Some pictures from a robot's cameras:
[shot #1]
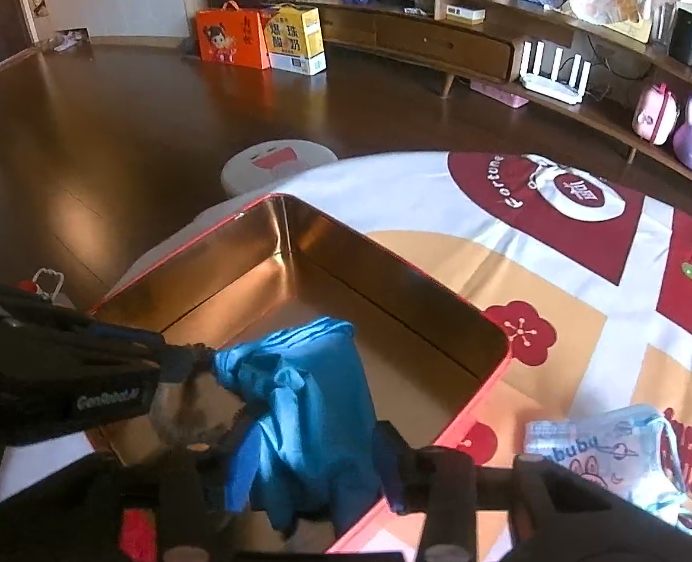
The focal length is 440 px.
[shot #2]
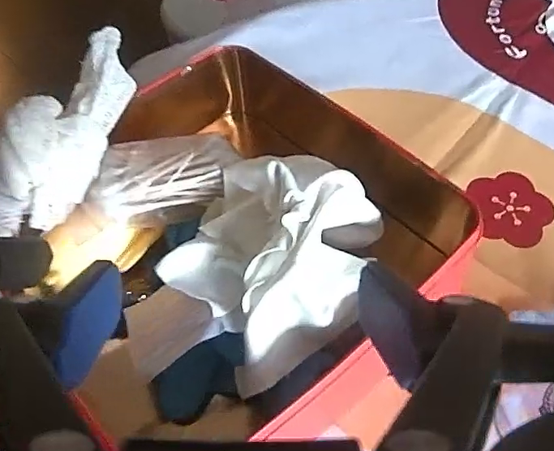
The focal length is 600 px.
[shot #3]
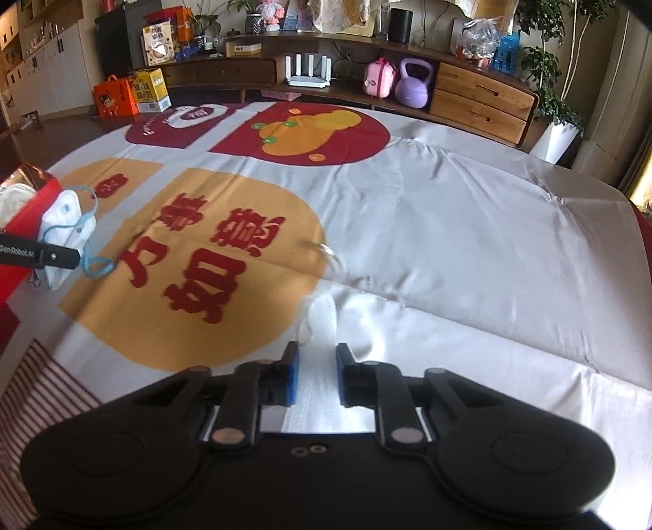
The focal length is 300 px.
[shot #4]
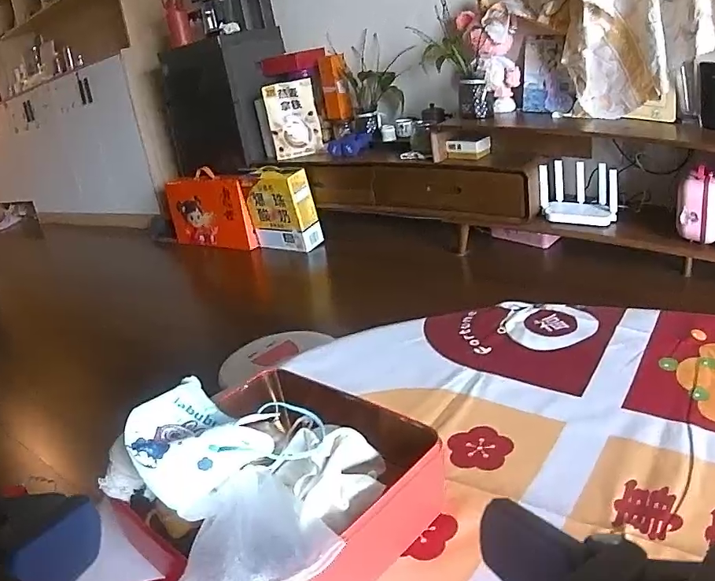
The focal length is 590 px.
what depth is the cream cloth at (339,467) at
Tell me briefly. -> 359 mm, roughly.
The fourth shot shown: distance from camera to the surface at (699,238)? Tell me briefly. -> 1515 mm, roughly.
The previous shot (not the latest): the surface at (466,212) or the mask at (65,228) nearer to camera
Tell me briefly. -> the mask at (65,228)
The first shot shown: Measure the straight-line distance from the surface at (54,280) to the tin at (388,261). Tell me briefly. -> Close to 692 mm.
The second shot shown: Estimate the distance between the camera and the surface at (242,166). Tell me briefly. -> That's 262 mm.
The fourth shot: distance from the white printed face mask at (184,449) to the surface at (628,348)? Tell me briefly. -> ~442 mm
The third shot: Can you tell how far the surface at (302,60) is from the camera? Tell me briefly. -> Somewhere near 1410 mm.
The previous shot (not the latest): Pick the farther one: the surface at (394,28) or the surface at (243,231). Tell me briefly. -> The surface at (394,28), by depth.
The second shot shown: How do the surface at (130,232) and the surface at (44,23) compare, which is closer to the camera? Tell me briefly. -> The surface at (130,232) is closer to the camera.
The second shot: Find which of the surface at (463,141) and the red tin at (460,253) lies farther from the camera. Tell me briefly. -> The surface at (463,141), I'd say.
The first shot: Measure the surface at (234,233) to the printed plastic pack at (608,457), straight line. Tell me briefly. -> Somewhere around 262 mm.
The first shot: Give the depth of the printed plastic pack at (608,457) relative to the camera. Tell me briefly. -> Close to 198 mm.
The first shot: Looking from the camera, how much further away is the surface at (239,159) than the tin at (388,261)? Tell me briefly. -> The surface at (239,159) is farther by 769 mm.
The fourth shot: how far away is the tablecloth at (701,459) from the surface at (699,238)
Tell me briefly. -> It comes to 1367 mm.
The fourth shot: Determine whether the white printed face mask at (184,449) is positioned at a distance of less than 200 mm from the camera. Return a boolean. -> false
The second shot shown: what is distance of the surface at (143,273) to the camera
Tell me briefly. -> About 282 mm.
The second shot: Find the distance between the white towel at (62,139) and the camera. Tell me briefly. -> That's 247 mm.
